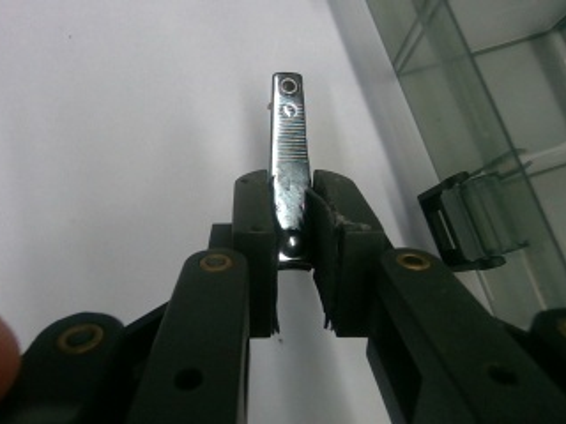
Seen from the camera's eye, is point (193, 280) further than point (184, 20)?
No

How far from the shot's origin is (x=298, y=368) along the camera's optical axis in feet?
0.400

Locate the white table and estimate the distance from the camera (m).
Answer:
(91, 133), 0.135 m

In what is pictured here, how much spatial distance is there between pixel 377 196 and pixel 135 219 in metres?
0.083

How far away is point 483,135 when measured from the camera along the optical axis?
0.100 m

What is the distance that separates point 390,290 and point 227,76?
10.3 centimetres

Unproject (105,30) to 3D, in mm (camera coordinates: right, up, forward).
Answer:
(-68, 69, 143)

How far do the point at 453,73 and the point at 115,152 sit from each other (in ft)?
0.360

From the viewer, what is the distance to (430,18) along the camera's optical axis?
0.107 meters

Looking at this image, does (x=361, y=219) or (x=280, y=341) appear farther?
(x=280, y=341)

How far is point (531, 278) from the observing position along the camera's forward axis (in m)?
0.098

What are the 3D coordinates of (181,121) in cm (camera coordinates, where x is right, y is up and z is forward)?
(-3.7, 3.3, 13.7)

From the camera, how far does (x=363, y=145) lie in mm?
137

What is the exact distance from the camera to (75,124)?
0.443 feet

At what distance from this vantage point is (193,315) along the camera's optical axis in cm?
6.1

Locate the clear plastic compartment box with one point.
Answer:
(510, 115)

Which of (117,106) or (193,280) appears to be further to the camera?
(117,106)

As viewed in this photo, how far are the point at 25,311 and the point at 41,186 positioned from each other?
0.043 metres

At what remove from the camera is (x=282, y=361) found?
0.400 feet
